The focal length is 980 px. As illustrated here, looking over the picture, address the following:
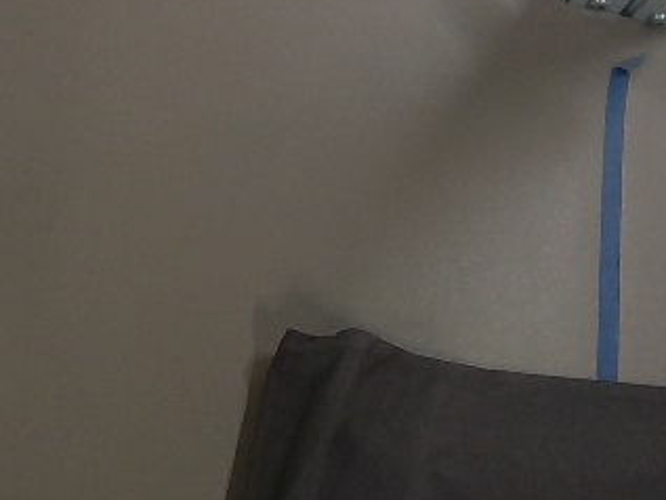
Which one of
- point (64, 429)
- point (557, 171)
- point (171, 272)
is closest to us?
point (64, 429)

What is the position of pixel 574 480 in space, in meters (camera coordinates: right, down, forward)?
(0.100, 0.096, 0.415)

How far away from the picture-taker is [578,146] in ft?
1.558

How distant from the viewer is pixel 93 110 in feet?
1.375

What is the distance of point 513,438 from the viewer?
0.415m

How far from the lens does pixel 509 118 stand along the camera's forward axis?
0.470 m

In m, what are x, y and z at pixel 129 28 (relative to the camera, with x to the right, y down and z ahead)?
(-0.092, -0.100, 0.437)

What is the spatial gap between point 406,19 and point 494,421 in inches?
7.69

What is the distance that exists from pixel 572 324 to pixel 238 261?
151mm

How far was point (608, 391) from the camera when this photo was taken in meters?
0.434

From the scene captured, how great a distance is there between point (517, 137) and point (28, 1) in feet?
0.767

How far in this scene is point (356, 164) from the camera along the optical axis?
1.450 feet

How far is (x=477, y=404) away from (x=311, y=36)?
185 mm

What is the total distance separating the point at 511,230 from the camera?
45.0 cm

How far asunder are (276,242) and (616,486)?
17.6 centimetres

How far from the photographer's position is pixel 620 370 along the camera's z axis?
43.9 cm

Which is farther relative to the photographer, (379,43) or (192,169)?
(379,43)

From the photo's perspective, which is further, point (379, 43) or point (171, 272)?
point (379, 43)

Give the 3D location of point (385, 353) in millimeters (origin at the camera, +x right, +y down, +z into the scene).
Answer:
(22, 44, 413)

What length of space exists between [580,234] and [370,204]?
3.94 inches

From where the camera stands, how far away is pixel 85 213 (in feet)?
1.320

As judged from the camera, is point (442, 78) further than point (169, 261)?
Yes

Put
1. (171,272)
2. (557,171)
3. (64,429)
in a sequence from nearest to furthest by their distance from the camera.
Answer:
1. (64,429)
2. (171,272)
3. (557,171)
